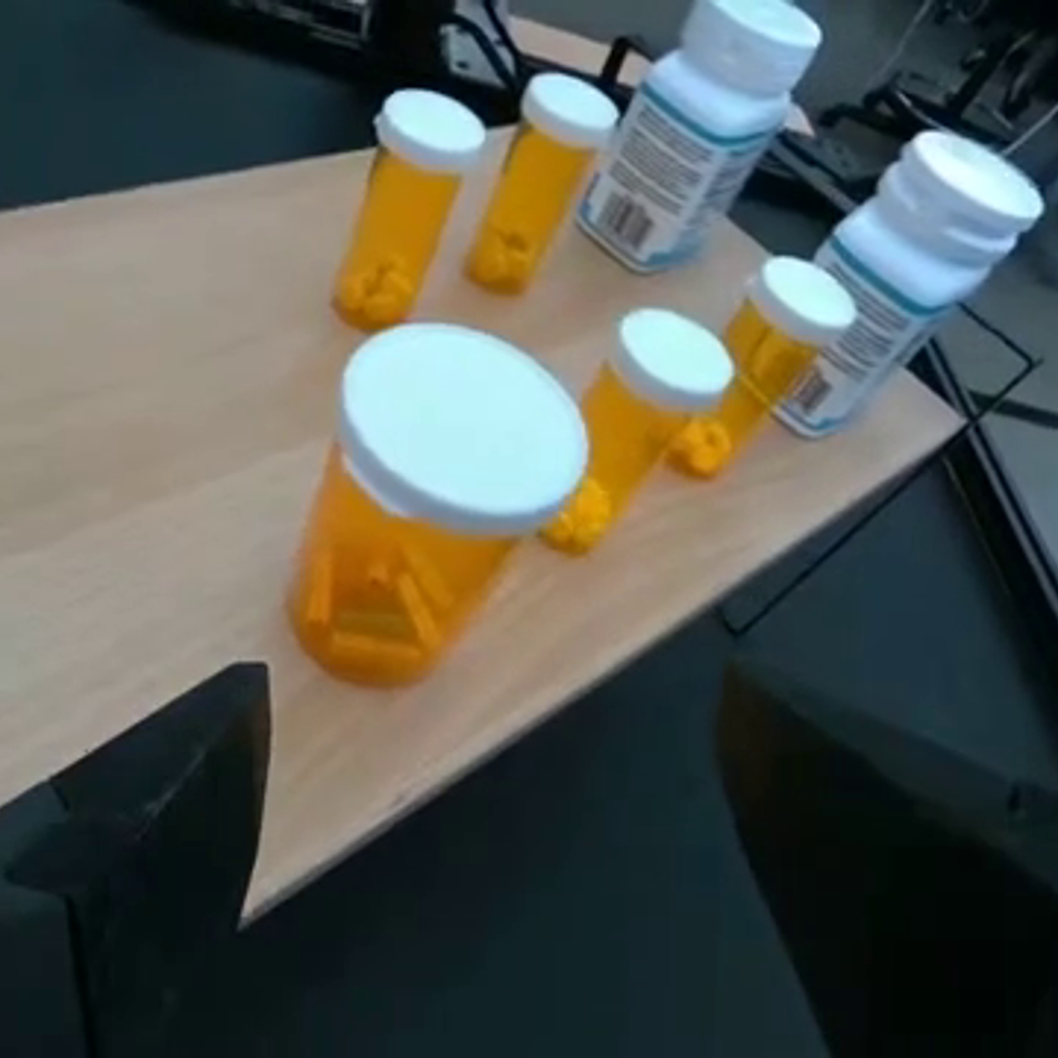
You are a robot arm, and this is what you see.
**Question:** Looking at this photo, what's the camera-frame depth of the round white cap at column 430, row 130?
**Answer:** around 23.1 centimetres

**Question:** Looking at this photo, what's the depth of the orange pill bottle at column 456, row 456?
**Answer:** around 15.7 centimetres

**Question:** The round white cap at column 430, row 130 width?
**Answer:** around 2.7 centimetres

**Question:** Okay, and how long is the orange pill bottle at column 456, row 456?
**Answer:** around 7.3 centimetres

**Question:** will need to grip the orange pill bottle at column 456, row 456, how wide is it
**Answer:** around 3.8 centimetres

